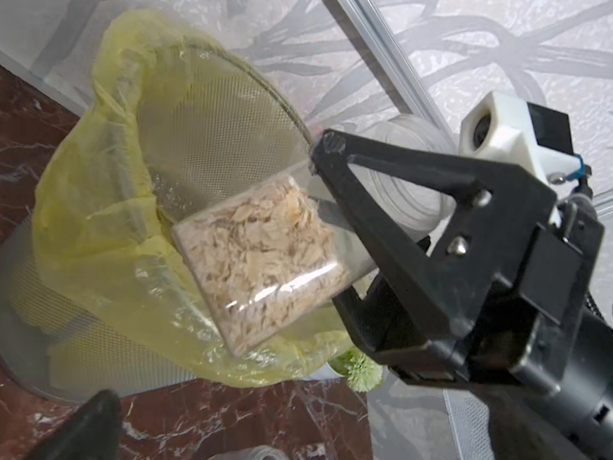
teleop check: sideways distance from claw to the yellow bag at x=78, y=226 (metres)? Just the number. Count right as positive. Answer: -0.118
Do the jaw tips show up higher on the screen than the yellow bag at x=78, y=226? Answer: no
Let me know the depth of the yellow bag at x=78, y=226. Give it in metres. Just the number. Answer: 0.192
